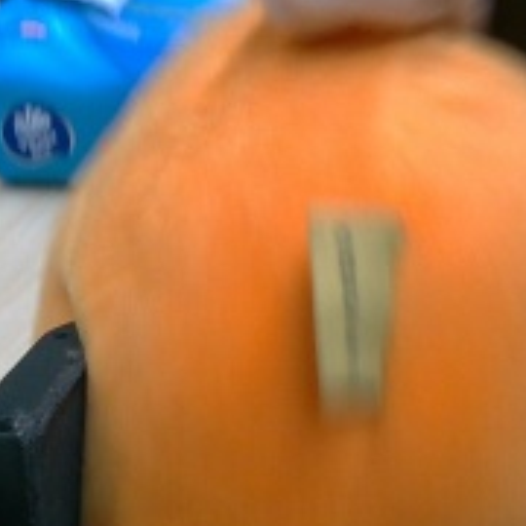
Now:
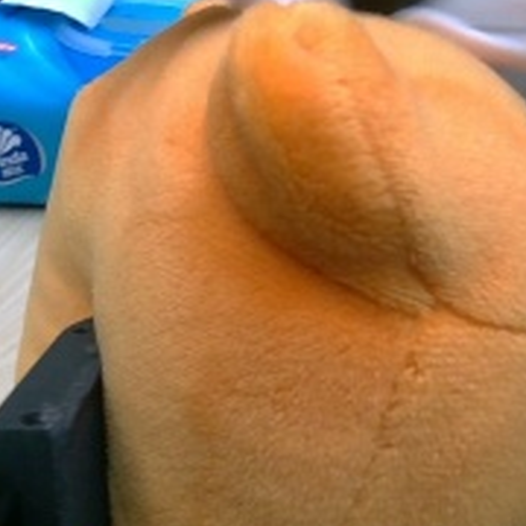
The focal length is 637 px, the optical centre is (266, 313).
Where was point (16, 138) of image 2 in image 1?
[45, 117]
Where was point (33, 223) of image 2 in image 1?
[58, 204]
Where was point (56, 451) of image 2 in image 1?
on the gripper
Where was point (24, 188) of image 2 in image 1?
[52, 168]
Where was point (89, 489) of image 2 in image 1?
on the gripper
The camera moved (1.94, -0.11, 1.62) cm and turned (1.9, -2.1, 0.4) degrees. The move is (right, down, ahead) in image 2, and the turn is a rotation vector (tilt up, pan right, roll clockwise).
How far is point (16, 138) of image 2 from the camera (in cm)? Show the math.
Same point in image 1: (45, 117)
Lens distortion: small
Without the rotation = (45, 117) rotated by (-1.9, 2.1, -0.4) degrees = (72, 143)
Shift in x = 72 - 16 = 56 px
Pixels from centre = 72 - 266 = -194 px
Depth = (focal length × move right - pixels from centre × move ahead) / shift = (637 × 1.94 - (-194) × 1.62) / 56 = (1235.78 - (-314.28)) / 56 = 1550.06 / 56 = 27.7 cm
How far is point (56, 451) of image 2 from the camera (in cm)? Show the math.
Same point in image 1: it moves with the camera, so can't triangulate
Estimated depth ≈ 6.7 cm
